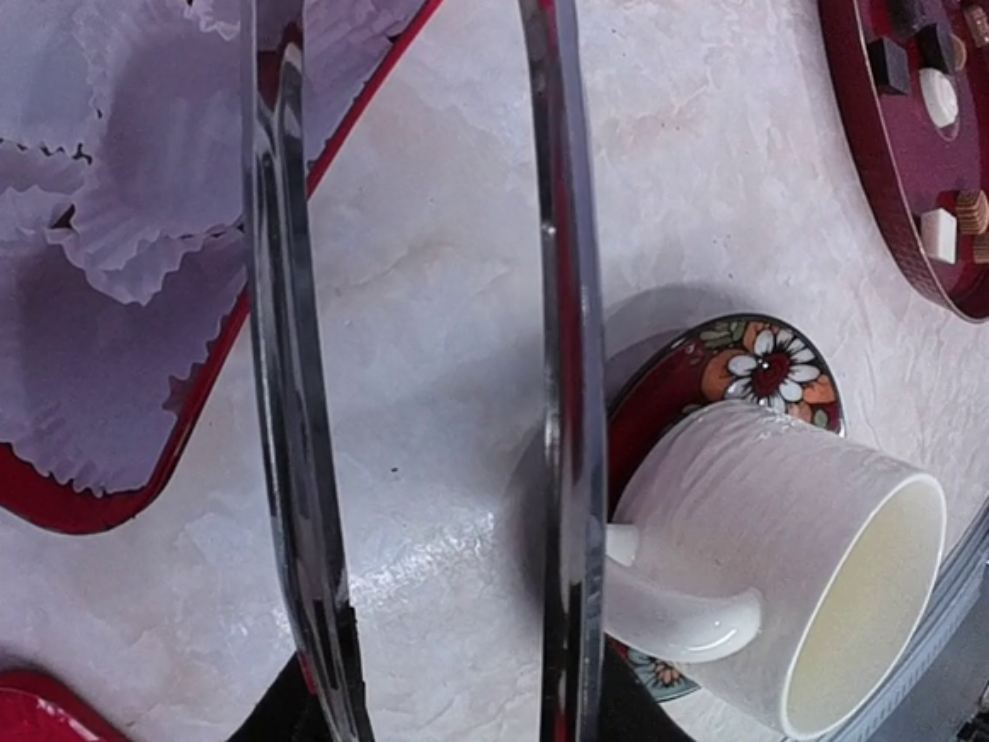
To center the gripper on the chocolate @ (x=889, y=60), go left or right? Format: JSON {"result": "right"}
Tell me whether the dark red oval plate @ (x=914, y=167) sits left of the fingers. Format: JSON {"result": false}
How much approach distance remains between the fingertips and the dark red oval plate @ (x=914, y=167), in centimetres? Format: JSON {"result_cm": 21.2}
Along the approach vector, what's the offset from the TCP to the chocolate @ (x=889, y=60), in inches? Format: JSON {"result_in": 7.7}
